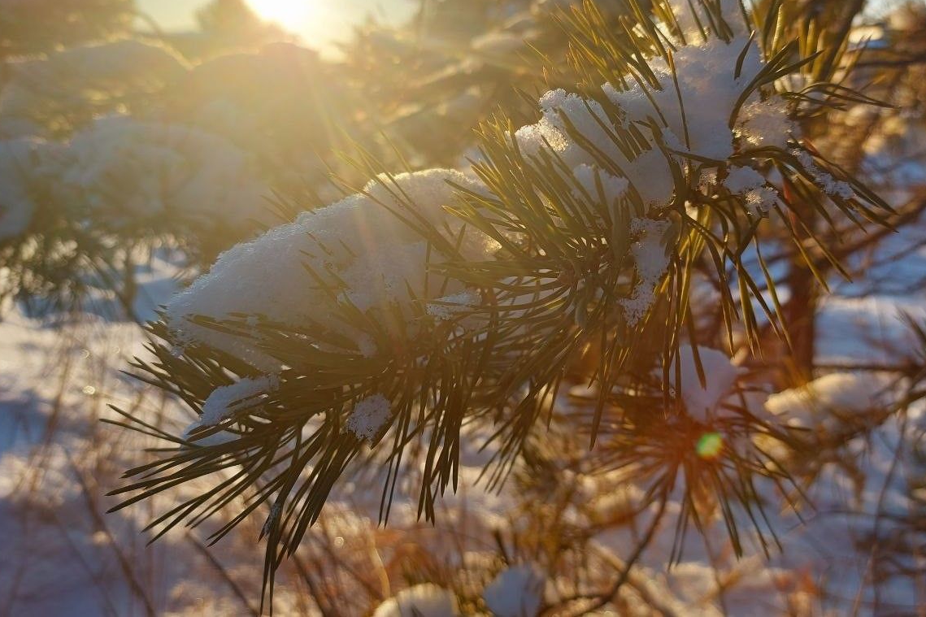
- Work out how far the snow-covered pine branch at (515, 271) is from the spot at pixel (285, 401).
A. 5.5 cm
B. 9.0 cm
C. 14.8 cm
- B
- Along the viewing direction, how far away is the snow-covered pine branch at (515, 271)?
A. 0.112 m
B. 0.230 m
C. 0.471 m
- B
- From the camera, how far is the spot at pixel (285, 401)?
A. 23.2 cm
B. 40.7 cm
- A
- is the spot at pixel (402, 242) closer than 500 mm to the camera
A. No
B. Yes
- B
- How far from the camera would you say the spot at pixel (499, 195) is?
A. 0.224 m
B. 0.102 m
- A
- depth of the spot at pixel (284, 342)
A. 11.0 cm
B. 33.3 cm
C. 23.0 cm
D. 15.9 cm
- C
